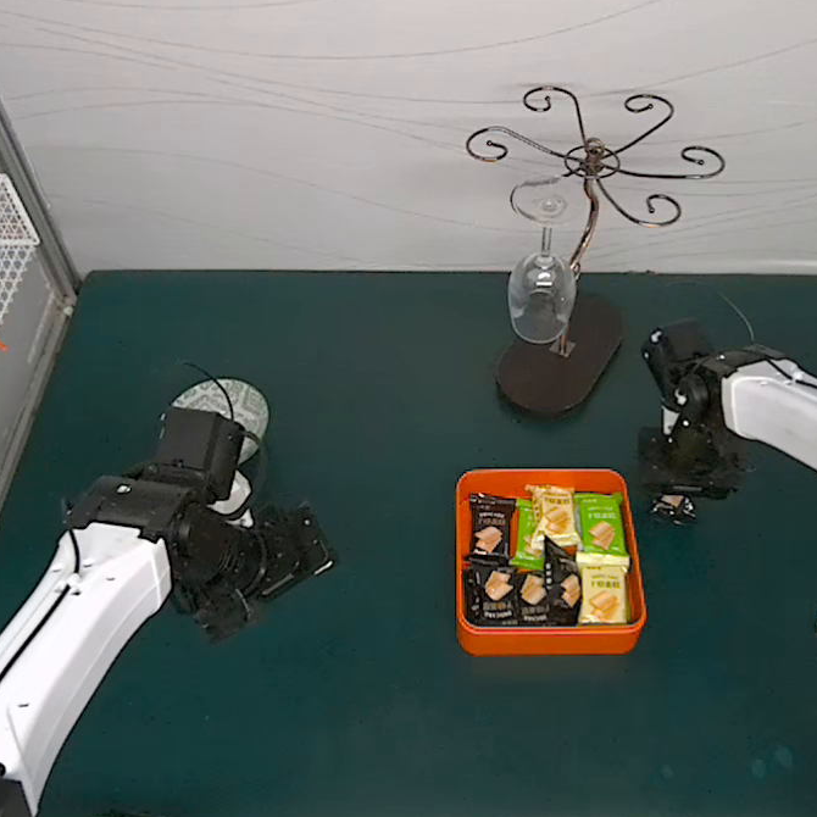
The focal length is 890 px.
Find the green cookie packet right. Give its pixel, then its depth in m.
(599, 517), 0.967 m
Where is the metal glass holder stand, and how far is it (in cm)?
(598, 326), 111.2 cm
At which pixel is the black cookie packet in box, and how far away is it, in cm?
(492, 589), 90.7 cm
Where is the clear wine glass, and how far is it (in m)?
(538, 296), 0.947 m
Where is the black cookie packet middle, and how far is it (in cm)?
(561, 562), 92.1 cm
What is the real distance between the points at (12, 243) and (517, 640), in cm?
60.5
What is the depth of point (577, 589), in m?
0.914
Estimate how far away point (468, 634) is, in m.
0.865
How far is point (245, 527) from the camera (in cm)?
75.9
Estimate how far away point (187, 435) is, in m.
0.678
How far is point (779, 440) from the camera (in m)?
0.702
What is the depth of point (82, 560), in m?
0.540
